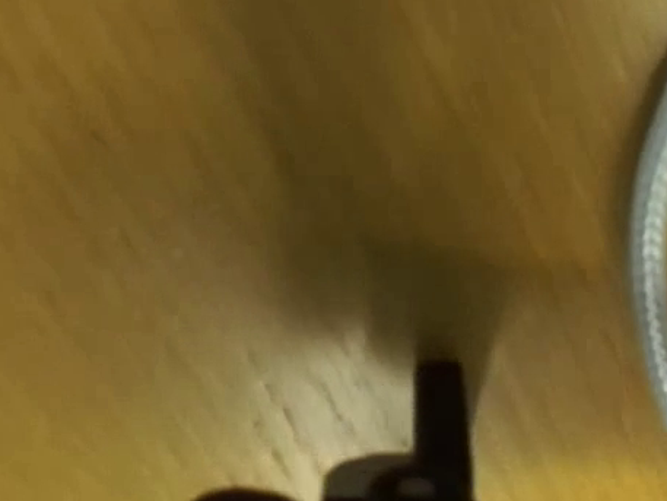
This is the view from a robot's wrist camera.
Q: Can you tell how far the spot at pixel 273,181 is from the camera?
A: ~16.1 centimeters.
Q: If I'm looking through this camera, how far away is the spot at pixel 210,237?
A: ~16.6 centimeters.
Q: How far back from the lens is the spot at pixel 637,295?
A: ~15.9 centimeters.
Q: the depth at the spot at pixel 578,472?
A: ~17.4 centimeters.
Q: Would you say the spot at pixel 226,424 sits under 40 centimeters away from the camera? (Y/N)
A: Y.
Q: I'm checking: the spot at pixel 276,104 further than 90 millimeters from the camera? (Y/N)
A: Y.
